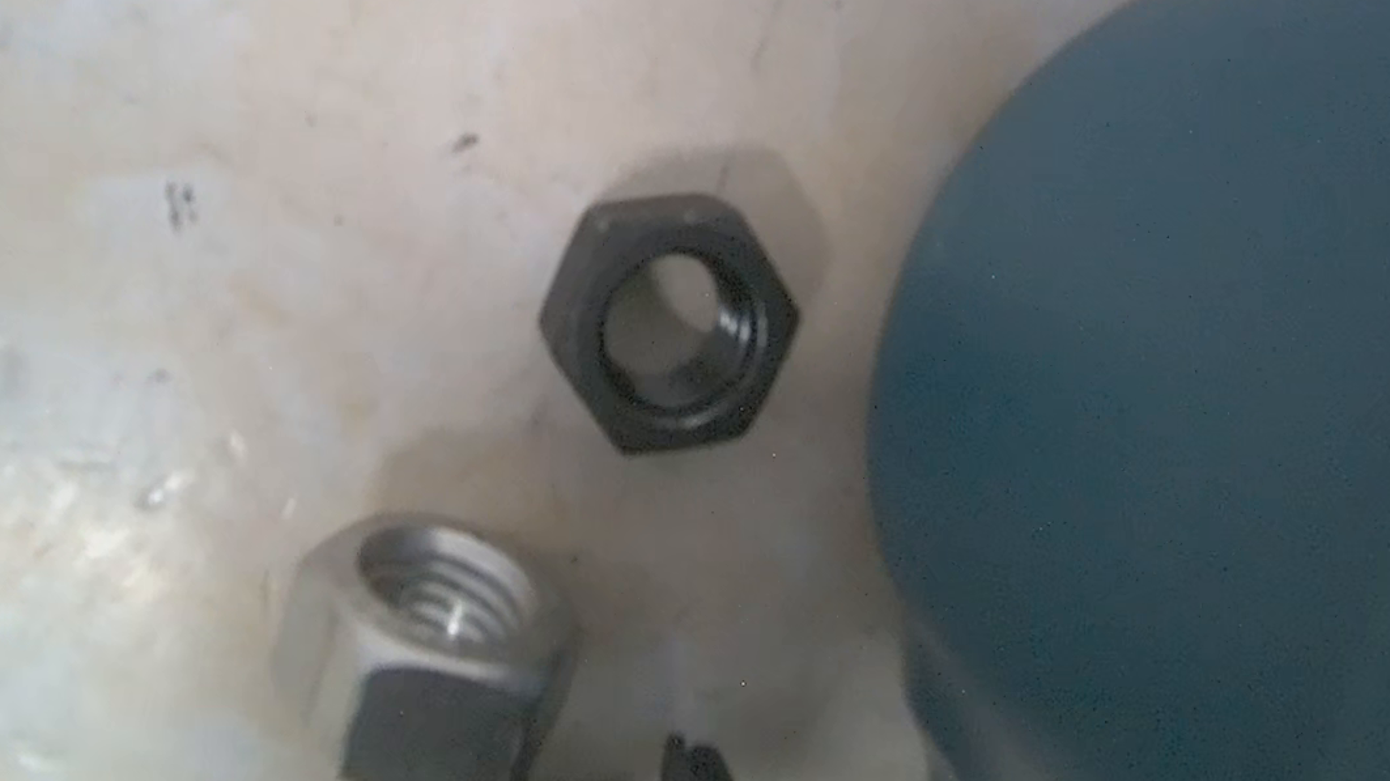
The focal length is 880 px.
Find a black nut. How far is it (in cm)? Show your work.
Pixel: (670, 376)
Opposite edges: (595, 206), (742, 433)
Size in the image = √((742 − 595)² + (433 − 206)²) = 270 px
Real size ≈ 2.5 cm
Distance = focal length × real size / size in the image = 880 × 2.5 / 270 = 8.1 cm
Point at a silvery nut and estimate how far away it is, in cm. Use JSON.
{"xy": [425, 637], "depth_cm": 7.5}
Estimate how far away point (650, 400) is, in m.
0.085
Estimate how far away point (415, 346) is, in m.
0.087
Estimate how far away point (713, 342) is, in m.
0.088
